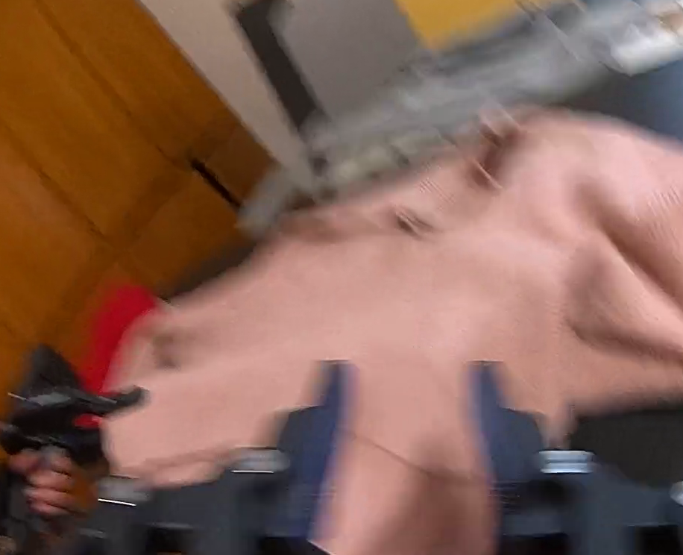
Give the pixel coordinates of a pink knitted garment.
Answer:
[423,265]

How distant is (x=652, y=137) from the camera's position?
0.308 metres

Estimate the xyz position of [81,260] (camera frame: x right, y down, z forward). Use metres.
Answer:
(-0.724, -0.035, 1.128)

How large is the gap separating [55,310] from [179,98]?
33.59 inches

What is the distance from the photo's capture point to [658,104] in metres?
0.327

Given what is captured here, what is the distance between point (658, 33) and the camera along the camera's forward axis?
53.8cm

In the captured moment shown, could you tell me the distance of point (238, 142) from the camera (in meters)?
1.651

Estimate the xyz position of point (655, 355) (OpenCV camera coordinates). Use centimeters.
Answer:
(14.6, 4.0, 17.9)

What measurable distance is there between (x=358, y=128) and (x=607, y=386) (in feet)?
3.026

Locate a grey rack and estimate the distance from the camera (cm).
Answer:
(446, 93), 83.2 cm

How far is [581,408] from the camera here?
0.664ft

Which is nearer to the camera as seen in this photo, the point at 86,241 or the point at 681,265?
the point at 681,265

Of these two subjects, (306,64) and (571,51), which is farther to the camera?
(306,64)

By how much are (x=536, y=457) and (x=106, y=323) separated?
79.8 cm

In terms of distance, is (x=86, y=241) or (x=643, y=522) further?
(x=86, y=241)

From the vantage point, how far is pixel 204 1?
134.6cm

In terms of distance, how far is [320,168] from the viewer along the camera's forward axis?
1.128 meters

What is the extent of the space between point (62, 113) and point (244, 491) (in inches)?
57.05

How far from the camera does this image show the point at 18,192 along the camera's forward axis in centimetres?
101.6
